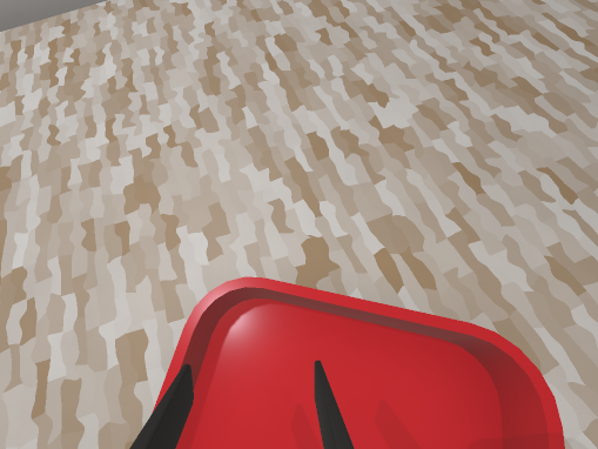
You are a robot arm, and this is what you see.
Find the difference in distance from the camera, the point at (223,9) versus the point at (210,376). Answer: 227 millimetres
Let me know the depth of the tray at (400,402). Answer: 176 millimetres
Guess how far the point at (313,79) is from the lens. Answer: 334 millimetres
